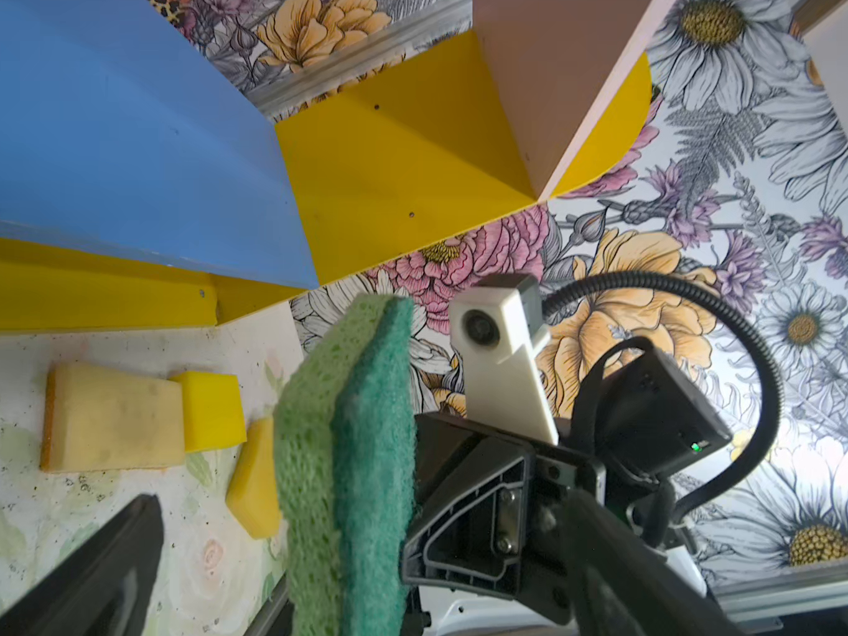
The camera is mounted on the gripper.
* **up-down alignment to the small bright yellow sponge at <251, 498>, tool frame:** 311 mm down
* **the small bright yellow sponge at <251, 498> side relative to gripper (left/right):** left
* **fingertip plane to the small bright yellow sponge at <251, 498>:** 246 mm
